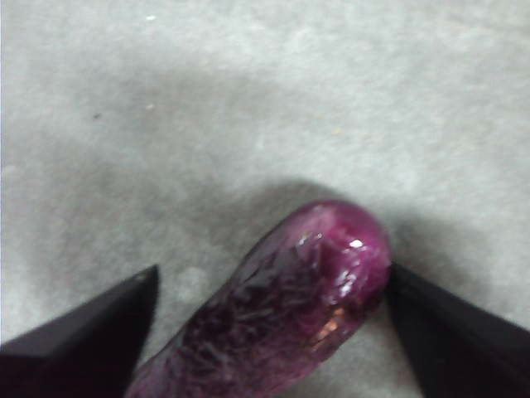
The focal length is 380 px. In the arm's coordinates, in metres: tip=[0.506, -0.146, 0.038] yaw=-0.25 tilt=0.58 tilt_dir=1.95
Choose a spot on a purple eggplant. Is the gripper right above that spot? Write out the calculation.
Purple eggplant: pixel (304, 289)
Where the gripper would land: (271, 275)
Gap right in the image ≈ 0.018 m
Gap up in the image ≈ -0.002 m
Image right, in the arm's axes = (cos(yaw), sin(yaw)) = (cos(-0.25), sin(-0.25)) = (0.969, -0.247)
Image up, in the arm's axes = (-sin(yaw), cos(yaw)) = (0.247, 0.969)
Move = gap right * image right + gap up * image up = 0.018 * (0.969, -0.247) + (-0.002) * (0.247, 0.969) = (0.017, -0.006) m
Target = tip + move = (0.506, -0.146) + (0.017, -0.006) = (0.523, -0.152) m
Length of the move = sqrt(0.017^2 + (-0.006)^2) = 0.018 m
Lined up (within 0.02 m)? 0.018 < 0.02, so yes
